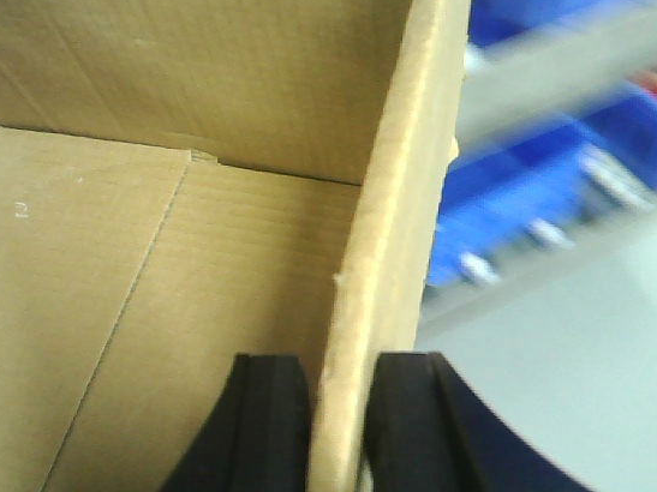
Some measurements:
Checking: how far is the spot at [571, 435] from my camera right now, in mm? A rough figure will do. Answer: approx. 1157 mm
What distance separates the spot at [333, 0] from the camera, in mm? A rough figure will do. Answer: approx. 225 mm
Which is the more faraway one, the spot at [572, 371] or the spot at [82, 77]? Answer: the spot at [572, 371]
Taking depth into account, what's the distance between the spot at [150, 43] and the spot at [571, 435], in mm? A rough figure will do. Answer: approx. 1136 mm
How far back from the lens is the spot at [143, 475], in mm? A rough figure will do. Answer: approx. 278 mm
